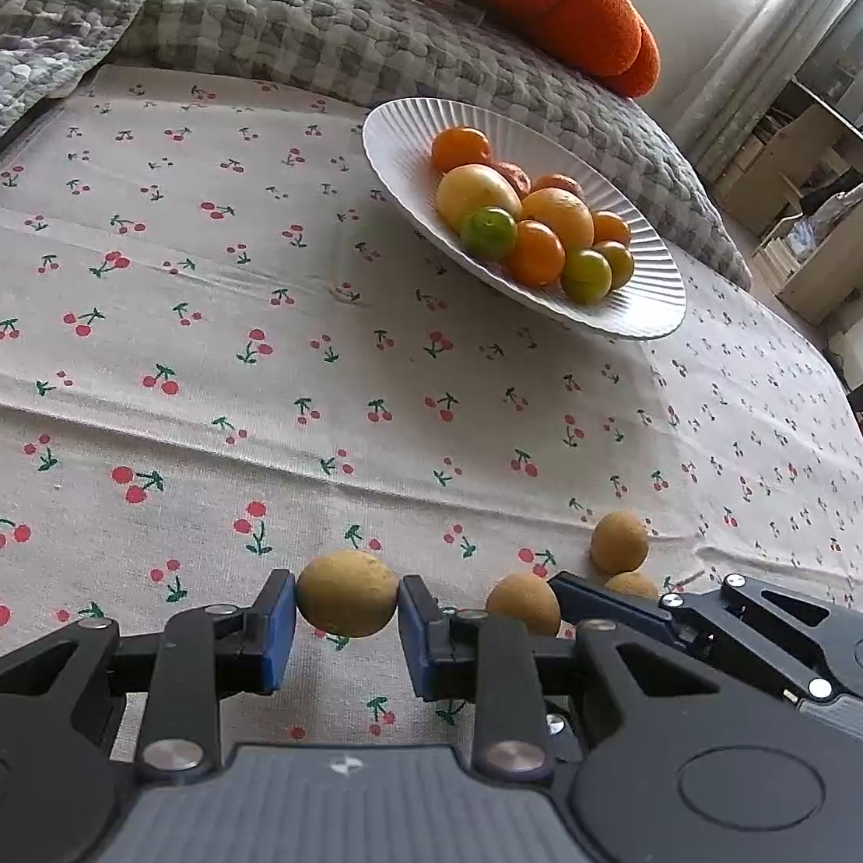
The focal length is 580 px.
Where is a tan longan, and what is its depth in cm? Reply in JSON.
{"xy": [348, 592], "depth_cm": 14.1}
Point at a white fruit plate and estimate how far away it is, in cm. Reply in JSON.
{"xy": [410, 155], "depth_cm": 30.0}
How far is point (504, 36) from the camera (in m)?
0.42
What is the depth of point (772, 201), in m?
1.77
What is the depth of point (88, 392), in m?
0.19
